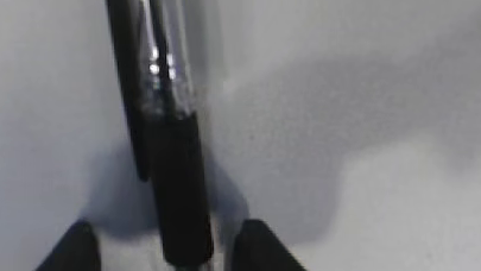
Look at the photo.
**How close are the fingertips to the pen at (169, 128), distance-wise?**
It's 1 inch.

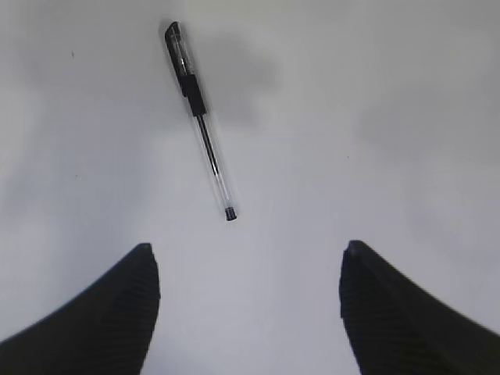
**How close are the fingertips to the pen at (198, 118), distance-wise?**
It's 7 inches.

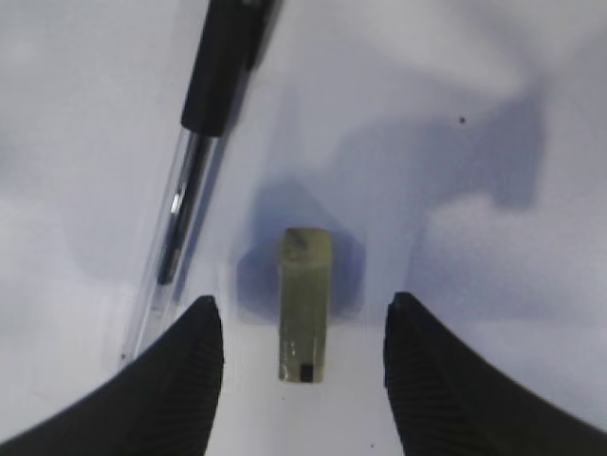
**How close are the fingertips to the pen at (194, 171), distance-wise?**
It's 2 inches.

